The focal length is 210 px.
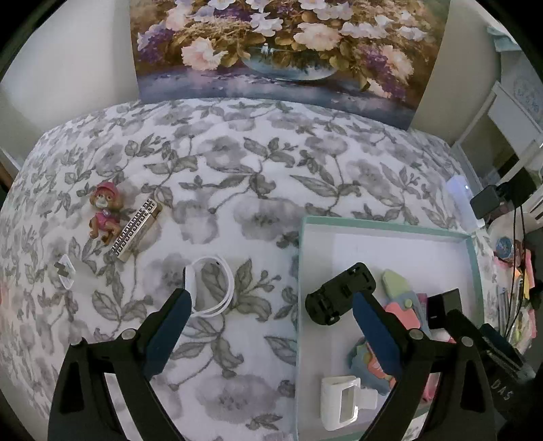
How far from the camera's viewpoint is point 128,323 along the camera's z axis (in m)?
0.17

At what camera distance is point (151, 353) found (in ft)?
0.20

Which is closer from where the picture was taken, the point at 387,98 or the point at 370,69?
the point at 370,69

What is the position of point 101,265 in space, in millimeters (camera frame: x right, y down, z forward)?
(-205, 40, 189)

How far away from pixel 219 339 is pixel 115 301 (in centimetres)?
12.6

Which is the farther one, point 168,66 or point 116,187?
point 168,66

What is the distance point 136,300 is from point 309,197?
0.23 meters

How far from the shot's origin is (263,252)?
21.6cm

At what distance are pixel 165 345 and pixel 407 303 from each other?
0.726 feet

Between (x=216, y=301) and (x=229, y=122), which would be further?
(x=229, y=122)

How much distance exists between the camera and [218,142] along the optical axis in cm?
27.7

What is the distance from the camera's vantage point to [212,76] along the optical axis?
300mm

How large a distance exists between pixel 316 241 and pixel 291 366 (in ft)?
0.44

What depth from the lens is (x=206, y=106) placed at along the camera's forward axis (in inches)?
12.66

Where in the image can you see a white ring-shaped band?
(210, 287)

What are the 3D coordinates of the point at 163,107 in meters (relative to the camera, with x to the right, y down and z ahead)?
(-0.212, -0.250, 0.319)

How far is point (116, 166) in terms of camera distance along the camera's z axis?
252 mm

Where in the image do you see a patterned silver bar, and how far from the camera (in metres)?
(136,234), 0.196 metres

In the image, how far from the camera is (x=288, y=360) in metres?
0.17
